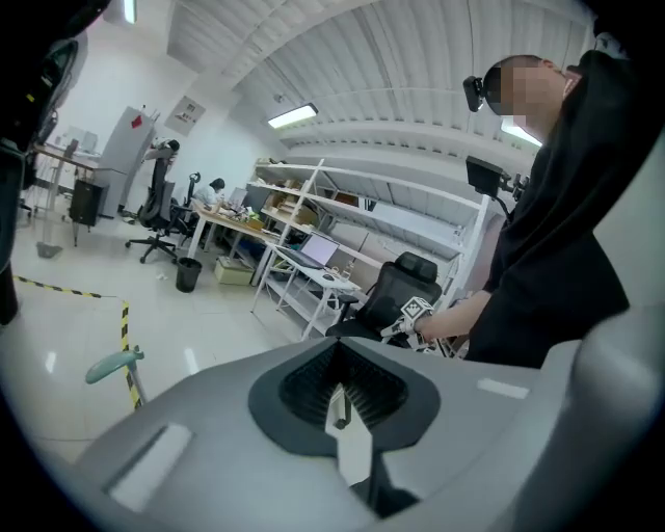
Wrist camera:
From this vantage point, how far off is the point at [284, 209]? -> 2256 mm
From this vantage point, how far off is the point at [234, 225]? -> 1445 mm
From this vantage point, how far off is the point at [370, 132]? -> 2023 mm
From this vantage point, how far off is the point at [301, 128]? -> 2653 mm
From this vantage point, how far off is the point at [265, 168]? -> 2787 mm
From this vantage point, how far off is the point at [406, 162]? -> 2029 mm
